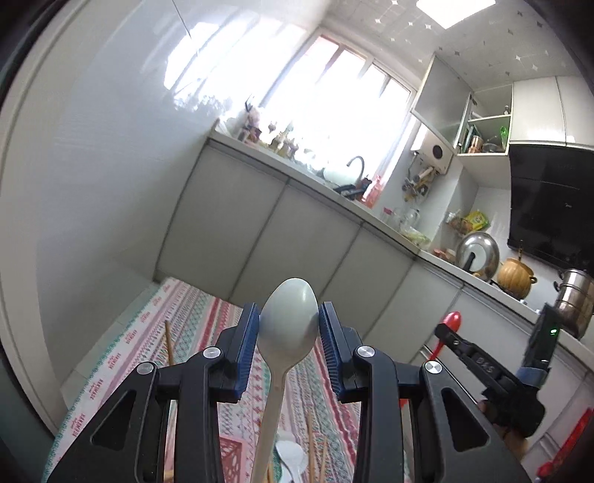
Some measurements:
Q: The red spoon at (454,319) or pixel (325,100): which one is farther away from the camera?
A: pixel (325,100)
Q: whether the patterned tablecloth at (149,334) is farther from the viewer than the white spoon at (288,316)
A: yep
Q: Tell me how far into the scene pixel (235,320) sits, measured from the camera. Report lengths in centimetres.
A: about 57.5 cm
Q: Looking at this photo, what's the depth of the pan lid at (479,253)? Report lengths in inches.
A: about 40.9 in
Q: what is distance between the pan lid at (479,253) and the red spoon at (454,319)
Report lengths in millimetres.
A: about 1258 mm
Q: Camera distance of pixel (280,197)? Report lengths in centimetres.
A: about 97.6 cm
